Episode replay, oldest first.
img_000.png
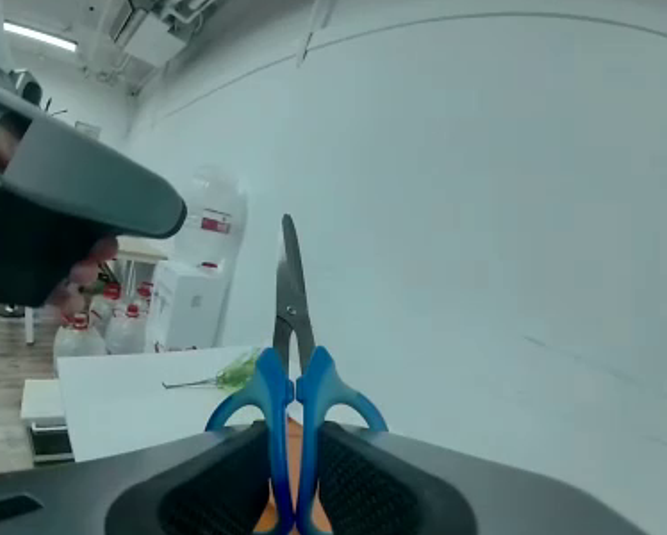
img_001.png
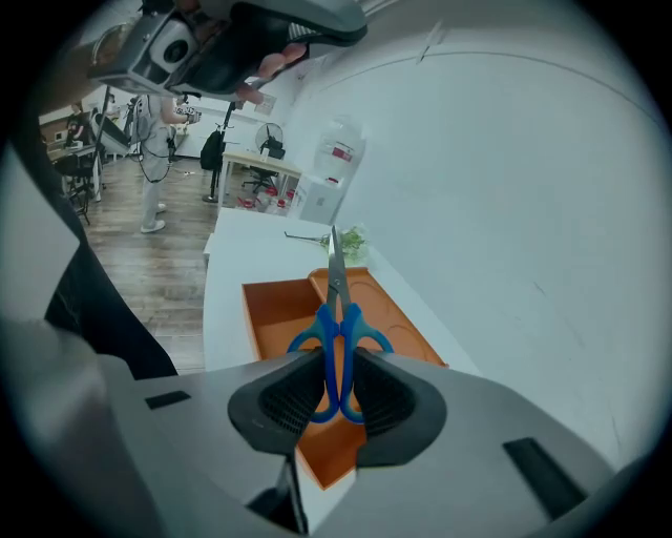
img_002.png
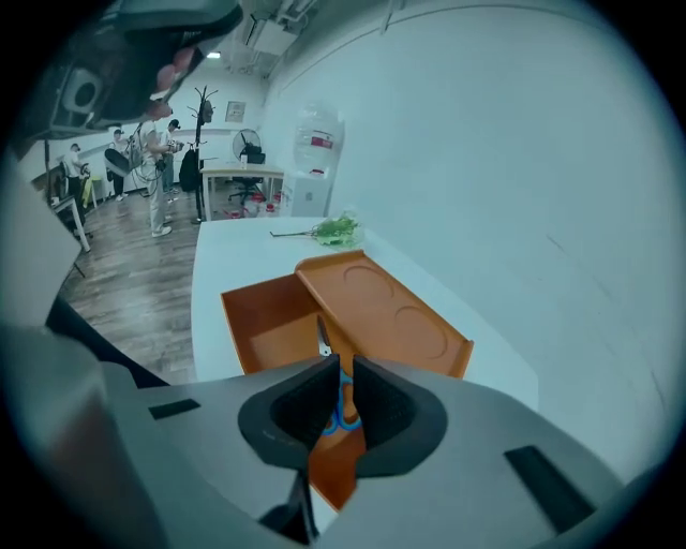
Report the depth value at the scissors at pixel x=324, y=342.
about 21.4 centimeters
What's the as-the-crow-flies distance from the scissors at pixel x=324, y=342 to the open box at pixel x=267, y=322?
about 8.4 centimeters
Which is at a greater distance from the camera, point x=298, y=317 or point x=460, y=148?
point x=460, y=148
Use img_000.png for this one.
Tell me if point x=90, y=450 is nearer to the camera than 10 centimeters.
nope
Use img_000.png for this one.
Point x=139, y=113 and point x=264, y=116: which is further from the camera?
point x=139, y=113
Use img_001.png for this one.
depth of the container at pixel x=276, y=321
about 23.2 centimeters
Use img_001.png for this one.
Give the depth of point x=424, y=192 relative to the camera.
about 68.7 centimeters
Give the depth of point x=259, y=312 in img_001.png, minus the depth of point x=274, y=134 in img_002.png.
-180.9 centimeters
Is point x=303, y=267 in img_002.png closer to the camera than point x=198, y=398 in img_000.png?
yep
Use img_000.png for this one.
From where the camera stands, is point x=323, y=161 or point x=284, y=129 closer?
point x=323, y=161
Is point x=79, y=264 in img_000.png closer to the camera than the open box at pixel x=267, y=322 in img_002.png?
yep
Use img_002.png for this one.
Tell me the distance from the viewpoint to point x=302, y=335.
about 21.7 centimeters
